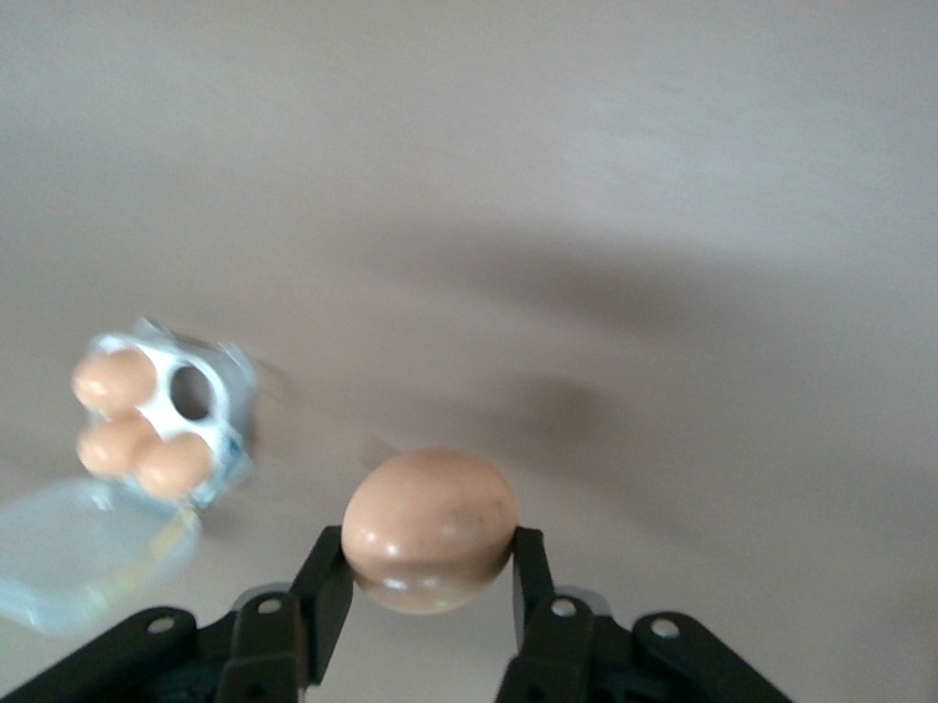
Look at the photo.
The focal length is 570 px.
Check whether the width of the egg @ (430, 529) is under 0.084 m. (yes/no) Yes.
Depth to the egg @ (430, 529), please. 13.3 cm.
